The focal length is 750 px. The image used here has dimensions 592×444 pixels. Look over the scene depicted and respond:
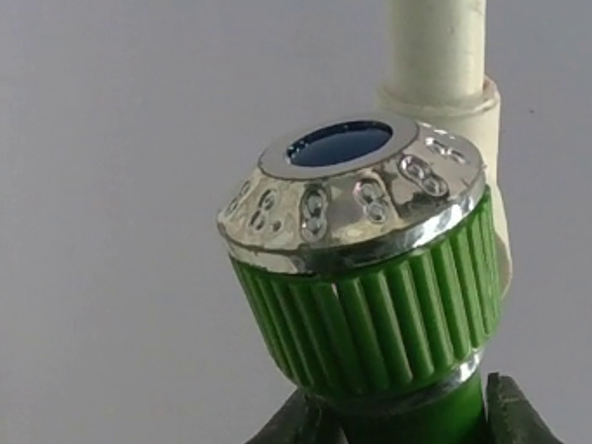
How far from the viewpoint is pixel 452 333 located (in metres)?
0.10

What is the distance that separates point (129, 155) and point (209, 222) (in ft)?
0.28

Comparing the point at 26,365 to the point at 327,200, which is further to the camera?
the point at 26,365

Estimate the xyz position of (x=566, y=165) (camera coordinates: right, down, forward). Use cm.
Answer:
(22.7, -4.9, 60.8)

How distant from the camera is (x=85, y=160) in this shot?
0.67 m

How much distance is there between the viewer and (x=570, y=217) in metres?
0.61

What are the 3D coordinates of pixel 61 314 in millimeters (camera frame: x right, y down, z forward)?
(-195, 81, 690)

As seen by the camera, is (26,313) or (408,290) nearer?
(408,290)

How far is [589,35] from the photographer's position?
1.937 feet

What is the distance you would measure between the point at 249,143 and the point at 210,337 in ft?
0.56

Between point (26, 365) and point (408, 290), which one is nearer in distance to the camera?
point (408, 290)

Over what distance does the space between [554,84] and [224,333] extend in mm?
352

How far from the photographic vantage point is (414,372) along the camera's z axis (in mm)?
99

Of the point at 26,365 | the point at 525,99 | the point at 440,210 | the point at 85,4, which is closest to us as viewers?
the point at 440,210

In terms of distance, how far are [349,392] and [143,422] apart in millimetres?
627

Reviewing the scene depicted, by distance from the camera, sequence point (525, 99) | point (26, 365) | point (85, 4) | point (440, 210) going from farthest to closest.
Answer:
point (26, 365) → point (85, 4) → point (525, 99) → point (440, 210)

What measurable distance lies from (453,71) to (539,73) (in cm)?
45.8

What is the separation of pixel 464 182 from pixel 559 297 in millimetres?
570

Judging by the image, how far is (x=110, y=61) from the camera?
659 mm

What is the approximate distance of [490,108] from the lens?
19.0 cm

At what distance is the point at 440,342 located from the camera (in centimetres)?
9.8

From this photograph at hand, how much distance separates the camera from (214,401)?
2.243ft

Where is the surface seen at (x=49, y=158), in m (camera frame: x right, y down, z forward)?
(-0.197, -0.050, 0.675)
